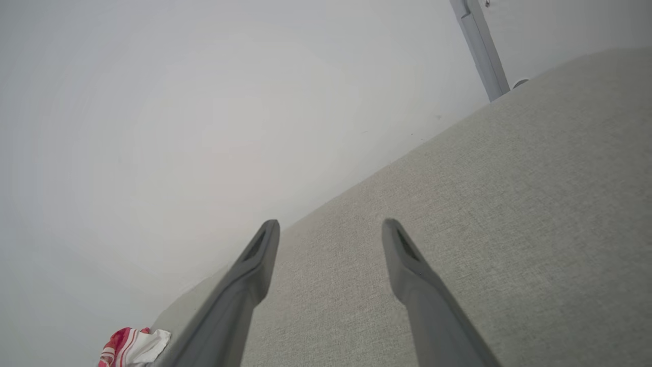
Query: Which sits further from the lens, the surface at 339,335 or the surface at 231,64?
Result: the surface at 231,64
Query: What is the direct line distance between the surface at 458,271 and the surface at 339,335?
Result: around 12.7 cm
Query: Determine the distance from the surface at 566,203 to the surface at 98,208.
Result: around 93.7 cm
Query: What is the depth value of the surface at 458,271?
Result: around 21.4 cm
